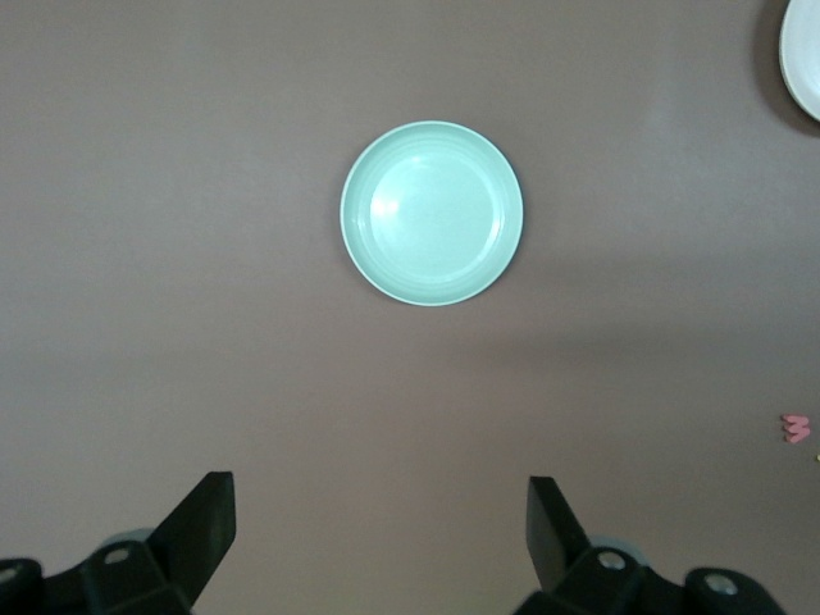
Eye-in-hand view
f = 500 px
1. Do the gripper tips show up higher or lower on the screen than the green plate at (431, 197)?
Lower
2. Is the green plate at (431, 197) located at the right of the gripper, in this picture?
Yes
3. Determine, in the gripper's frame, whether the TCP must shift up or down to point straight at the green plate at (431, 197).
Up
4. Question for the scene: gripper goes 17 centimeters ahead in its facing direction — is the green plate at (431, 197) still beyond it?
Yes
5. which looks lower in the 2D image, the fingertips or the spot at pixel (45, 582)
The spot at pixel (45, 582)
